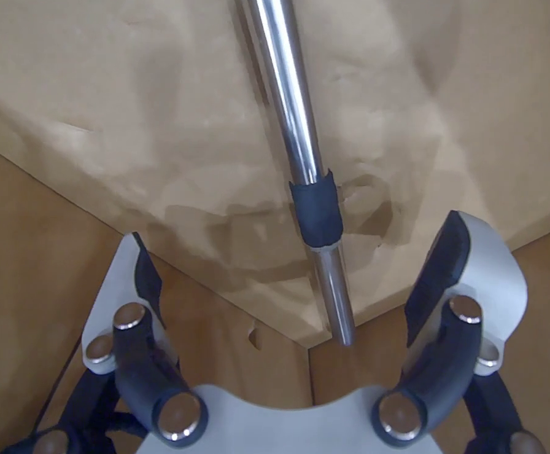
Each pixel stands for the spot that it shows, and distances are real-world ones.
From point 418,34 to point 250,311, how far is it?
0.172 meters

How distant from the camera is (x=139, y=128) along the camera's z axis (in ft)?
0.380

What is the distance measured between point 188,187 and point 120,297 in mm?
54

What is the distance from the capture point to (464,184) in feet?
0.426

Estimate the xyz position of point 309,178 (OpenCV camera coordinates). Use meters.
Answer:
(0.013, -0.017, 0.116)

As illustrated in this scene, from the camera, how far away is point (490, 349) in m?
0.073

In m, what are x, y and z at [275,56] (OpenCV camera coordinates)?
(-0.001, -0.052, 0.089)

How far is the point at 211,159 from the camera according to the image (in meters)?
0.124

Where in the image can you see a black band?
(317,212)

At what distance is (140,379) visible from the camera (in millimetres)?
71

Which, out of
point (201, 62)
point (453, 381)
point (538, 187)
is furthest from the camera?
point (538, 187)

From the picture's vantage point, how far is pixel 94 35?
0.094m

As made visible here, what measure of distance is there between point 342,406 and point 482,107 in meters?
0.116

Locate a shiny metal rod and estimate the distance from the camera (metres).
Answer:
(271, 30), 0.084 metres

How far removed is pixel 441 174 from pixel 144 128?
0.127 metres

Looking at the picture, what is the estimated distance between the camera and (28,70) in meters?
0.102

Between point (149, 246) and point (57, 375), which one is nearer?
point (57, 375)

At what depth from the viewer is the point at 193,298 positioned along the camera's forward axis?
171 millimetres

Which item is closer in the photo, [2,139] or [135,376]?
[135,376]
